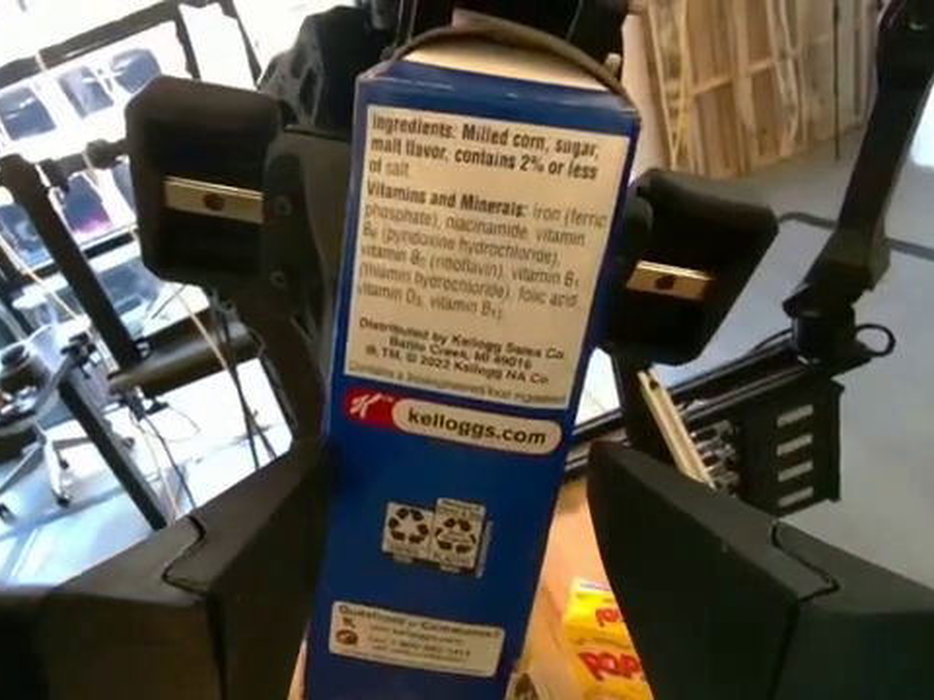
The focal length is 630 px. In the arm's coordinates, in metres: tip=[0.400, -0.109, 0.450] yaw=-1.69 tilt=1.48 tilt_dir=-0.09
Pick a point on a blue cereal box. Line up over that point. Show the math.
Blue cereal box: pixel (495, 135)
Going straight down, the gripper lands at: (457, 466)
Error right in the image ≈ 0.021 m
Error up in the image ≈ 0.004 m
Image right, in the arm's axes = (cos(yaw), sin(yaw)) = (cos(-1.69), sin(-1.69)) = (-0.119, -0.993)
Image up, in the arm's axes = (-sin(yaw), cos(yaw)) = (0.993, -0.119)
Move = error right × image right + error up × image up = 0.021 × (-0.119, -0.993) + 0.004 × (0.993, -0.119) = (0.001, -0.021) m
Target = tip + move = (0.400, -0.109) + (0.001, -0.021) = (0.401, -0.130) m
Length of the move = √(0.001² + (-0.021)²) = 0.021 m
Lined up already (within 0.02 m)? 0.021 ≥ 0.02, so no
